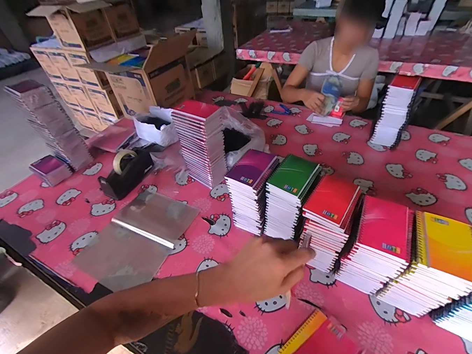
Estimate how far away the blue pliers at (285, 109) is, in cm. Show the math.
Edge pixels: (270, 111), (293, 113)
Actual span across the view ≈ 12.2 cm
Apparent span = √((293 − 270)² + (113 − 111)²) = 23 px
Focal length ≈ 230 px
Depth = focal length × actual span / apparent span = 230 × 12.2 / 23 = 122.0 cm
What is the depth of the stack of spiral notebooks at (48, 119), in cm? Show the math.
Edge pixels: (21, 81), (85, 167)
Actual span across the view ≈ 41.9 cm
Apparent span = √((85 − 21)² + (167 − 81)²) = 107 px
Depth = focal length × actual span / apparent span = 230 × 41.9 / 107 = 90.1 cm
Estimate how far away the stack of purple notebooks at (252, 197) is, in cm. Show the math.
Edge pixels: (256, 150), (238, 227)
Actual span across the view ≈ 22.8 cm
Apparent span = √((256 − 238)² + (227 − 150)²) = 79 px
Depth = focal length × actual span / apparent span = 230 × 22.8 / 79 = 66.4 cm
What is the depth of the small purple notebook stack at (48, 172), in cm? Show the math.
Edge pixels: (29, 166), (72, 173)
Actual span across the view ≈ 17.9 cm
Apparent span = √((72 − 29)² + (173 − 166)²) = 44 px
Depth = focal length × actual span / apparent span = 230 × 17.9 / 44 = 93.6 cm
